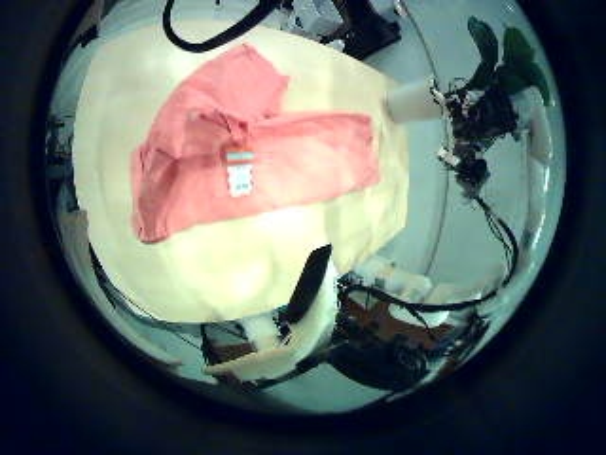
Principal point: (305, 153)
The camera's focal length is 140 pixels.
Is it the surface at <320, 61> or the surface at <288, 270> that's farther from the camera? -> the surface at <320, 61>
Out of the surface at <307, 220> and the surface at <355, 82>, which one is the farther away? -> the surface at <355, 82>
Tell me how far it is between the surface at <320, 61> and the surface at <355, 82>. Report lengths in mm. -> about 142 mm
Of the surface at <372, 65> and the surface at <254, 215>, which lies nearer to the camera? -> the surface at <254, 215>
